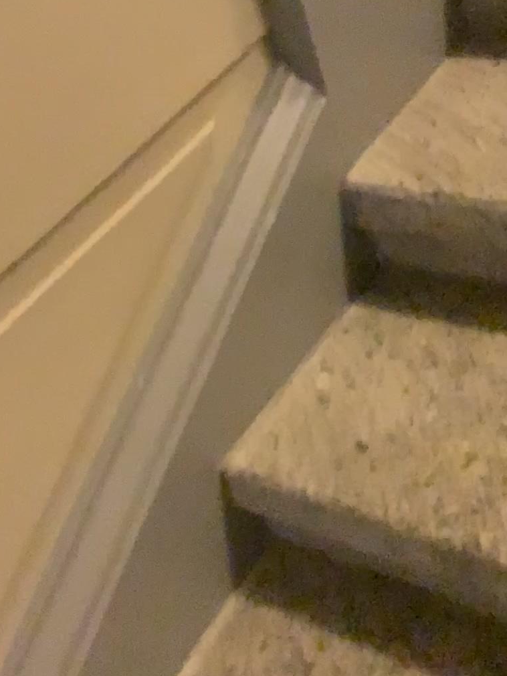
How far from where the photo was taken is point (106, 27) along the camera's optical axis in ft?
3.28

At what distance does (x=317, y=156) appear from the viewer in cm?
123

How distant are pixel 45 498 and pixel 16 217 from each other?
0.93ft

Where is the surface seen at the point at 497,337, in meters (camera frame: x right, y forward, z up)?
(0.28, 1.22, 0.00)

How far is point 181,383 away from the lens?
45.0 inches

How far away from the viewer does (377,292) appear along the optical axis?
1346mm

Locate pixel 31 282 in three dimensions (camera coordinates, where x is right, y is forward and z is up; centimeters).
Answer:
(-21, 100, 5)

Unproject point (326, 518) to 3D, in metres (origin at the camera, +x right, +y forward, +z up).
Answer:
(0.08, 1.13, -0.19)

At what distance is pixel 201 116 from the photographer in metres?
1.14

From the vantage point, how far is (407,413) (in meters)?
1.17

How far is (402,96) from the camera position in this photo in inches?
53.8

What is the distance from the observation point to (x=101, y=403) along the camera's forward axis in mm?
1105

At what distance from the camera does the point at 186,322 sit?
1.15 m
